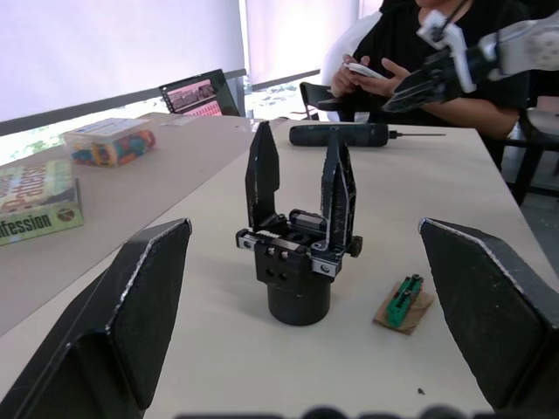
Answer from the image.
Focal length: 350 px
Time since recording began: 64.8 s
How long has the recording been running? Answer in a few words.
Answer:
64.8 seconds
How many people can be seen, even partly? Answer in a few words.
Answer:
One person
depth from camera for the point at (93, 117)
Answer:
34.2 inches.
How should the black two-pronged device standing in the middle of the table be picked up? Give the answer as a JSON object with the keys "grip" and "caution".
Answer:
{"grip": "close the jaws around its sturdy body", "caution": "avoid bending the two upright prongs or tipping it over"}
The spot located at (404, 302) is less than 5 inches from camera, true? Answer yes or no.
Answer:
No.
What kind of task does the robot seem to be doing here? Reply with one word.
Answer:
Grasping
